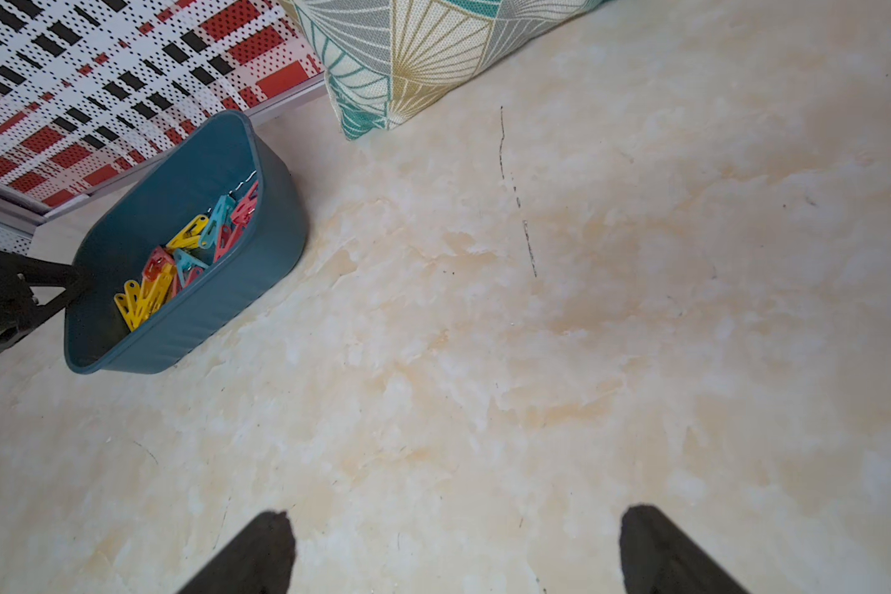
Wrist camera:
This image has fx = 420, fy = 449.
The horizontal and vertical correction to target the pillow near x=407, y=8 is 0.03 meters left and 0.12 meters up.
The forward distance from the fingertips along the gripper's axis to the pillow near x=407, y=8 is 0.25 meters.
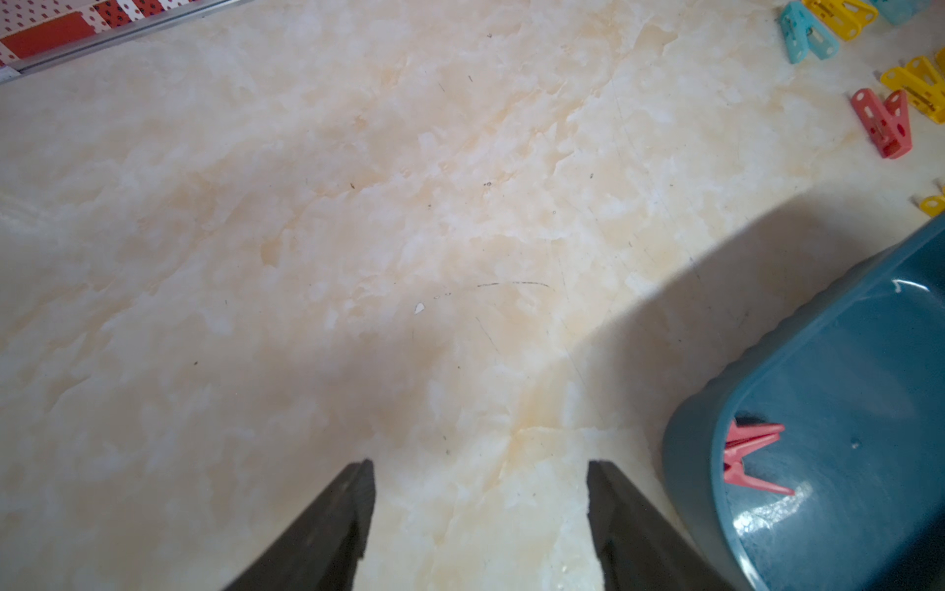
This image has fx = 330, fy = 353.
The horizontal and vertical correction to target the teal clothespin near x=805, y=31 is 0.27 meters right and 0.14 meters up.
The forward distance from the fingertips along the gripper's axis to the red clothespin near x=746, y=440 is 0.07 meters.
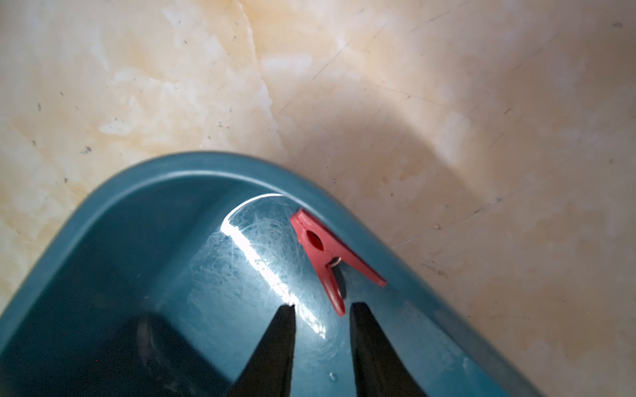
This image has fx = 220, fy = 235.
The horizontal and vertical correction to target the red clothespin near x=325, y=250 is 0.00 meters right and 0.02 meters up.
The forward distance from the fingertips along the gripper's axis to the red clothespin near x=325, y=250 is 0.02 meters.
